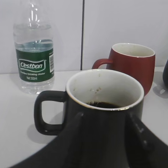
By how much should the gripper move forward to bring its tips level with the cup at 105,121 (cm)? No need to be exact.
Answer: 2 cm
